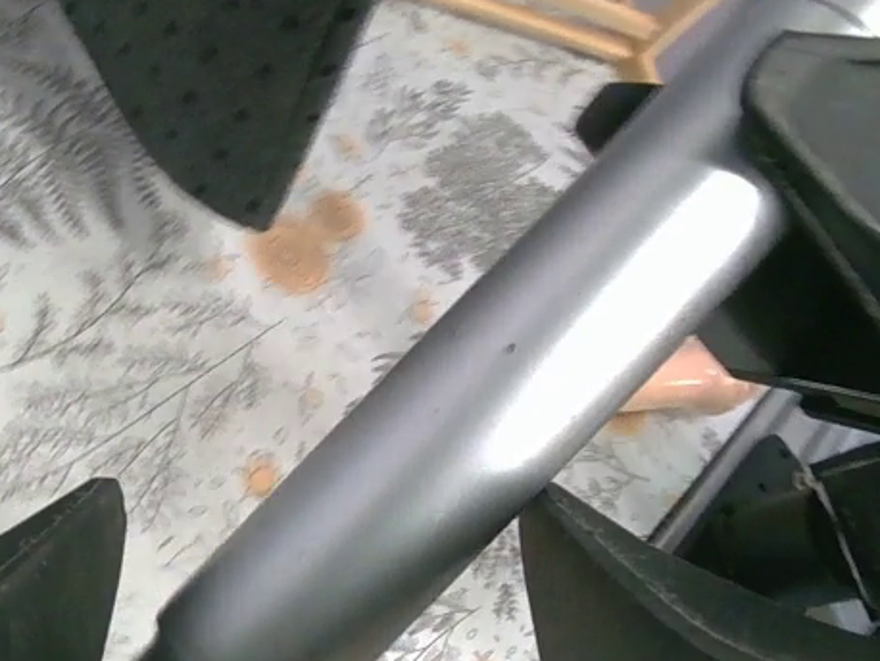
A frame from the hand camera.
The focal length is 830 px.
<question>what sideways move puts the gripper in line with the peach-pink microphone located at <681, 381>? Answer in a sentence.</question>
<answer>The arm's lateral step to align the jaws with the peach-pink microphone located at <681, 381> is 0.200 m to the right.</answer>
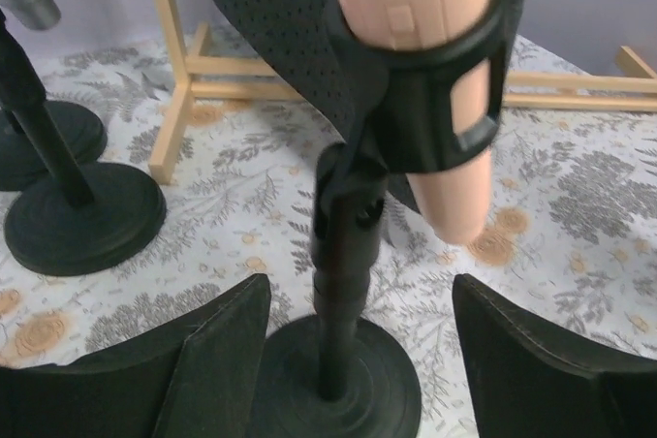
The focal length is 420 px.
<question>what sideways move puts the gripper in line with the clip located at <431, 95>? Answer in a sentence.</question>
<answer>The arm's lateral step to align the jaws with the clip located at <431, 95> is 0.017 m to the right.</answer>
